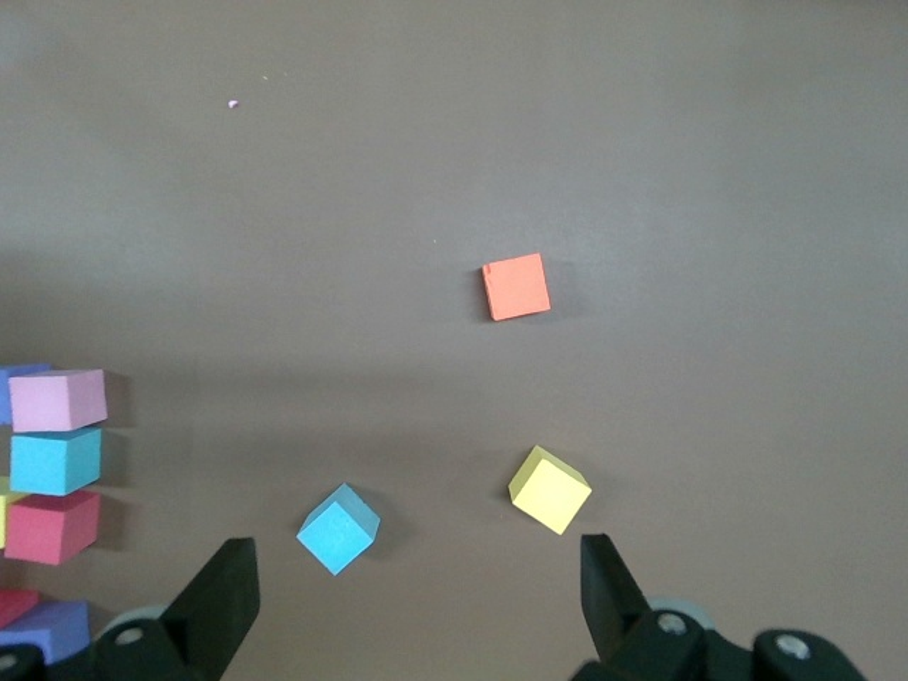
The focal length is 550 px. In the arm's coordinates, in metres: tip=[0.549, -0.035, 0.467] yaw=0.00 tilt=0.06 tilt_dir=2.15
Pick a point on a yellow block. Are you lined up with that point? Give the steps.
Yellow block: at (549, 490)
Spot straight below the gripper: (457, 366)
Gap right in the image ≈ 0.099 m
Gap up in the image ≈ -0.125 m
Image right, in the arm's axes = (cos(yaw), sin(yaw)) = (cos(0.00), sin(0.00)) = (1.000, 0.000)
Image up, in the arm's axes = (-sin(yaw), cos(yaw)) = (0.000, 1.000)
Move = gap right × image right + gap up × image up = 0.099 × (1.000, 0.000) + (-0.125) × (0.000, 1.000) = (0.099, -0.125) m
Target = tip + move = (0.549, -0.035) + (0.099, -0.125) = (0.648, -0.160) m
Length of the move = √(0.099² + (-0.125)²) = 0.159 m
Lined up (within 0.02 m)? 0.159 ≥ 0.02, so no
